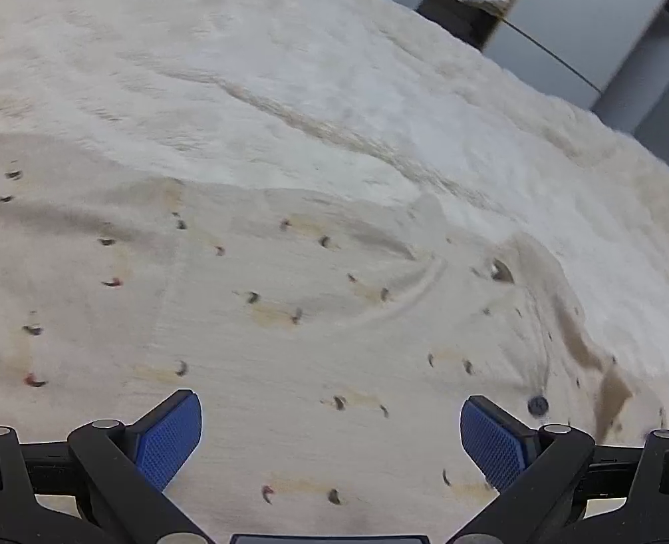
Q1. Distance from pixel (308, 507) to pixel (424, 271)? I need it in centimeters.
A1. 21.1

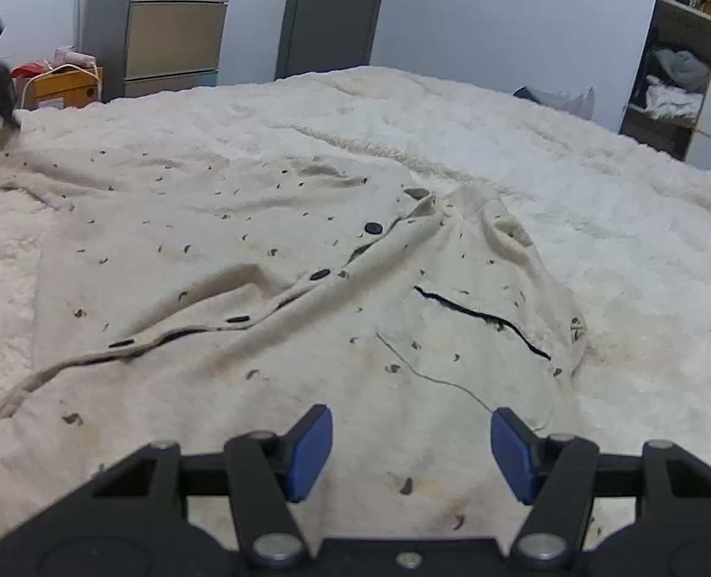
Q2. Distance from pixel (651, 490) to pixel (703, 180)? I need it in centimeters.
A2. 127.4

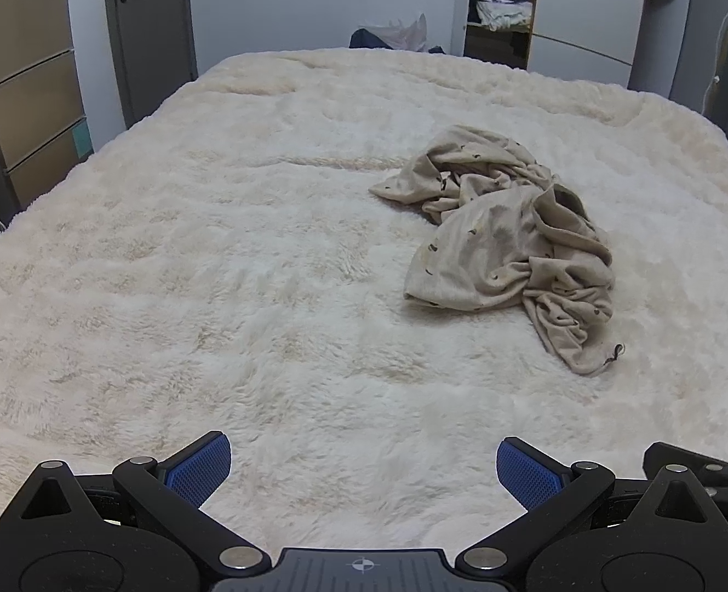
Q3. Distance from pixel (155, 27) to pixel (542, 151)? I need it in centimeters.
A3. 217.0

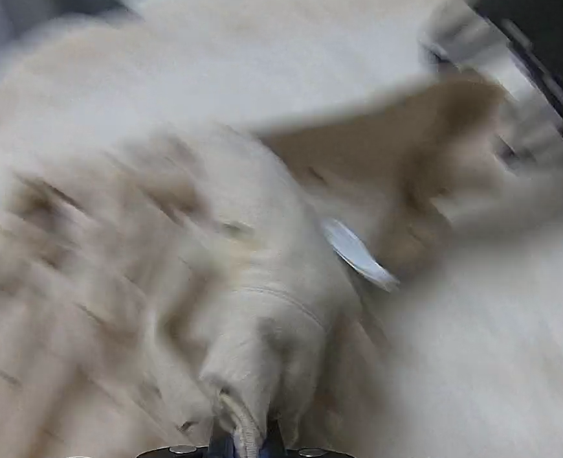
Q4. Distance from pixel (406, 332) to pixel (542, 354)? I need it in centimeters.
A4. 7.5

